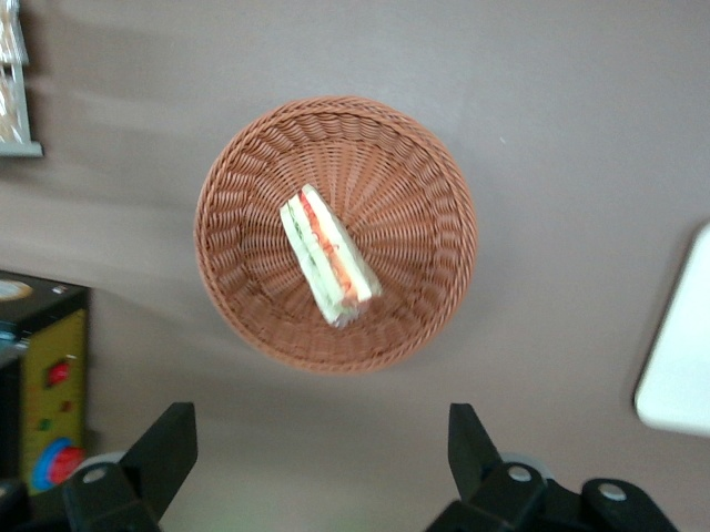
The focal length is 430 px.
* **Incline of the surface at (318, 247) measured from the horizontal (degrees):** 48 degrees
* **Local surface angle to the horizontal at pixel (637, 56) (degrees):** 0 degrees
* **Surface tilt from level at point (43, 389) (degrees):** 88 degrees
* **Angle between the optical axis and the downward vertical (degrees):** 14 degrees
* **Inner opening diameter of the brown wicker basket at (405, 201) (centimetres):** 27 cm
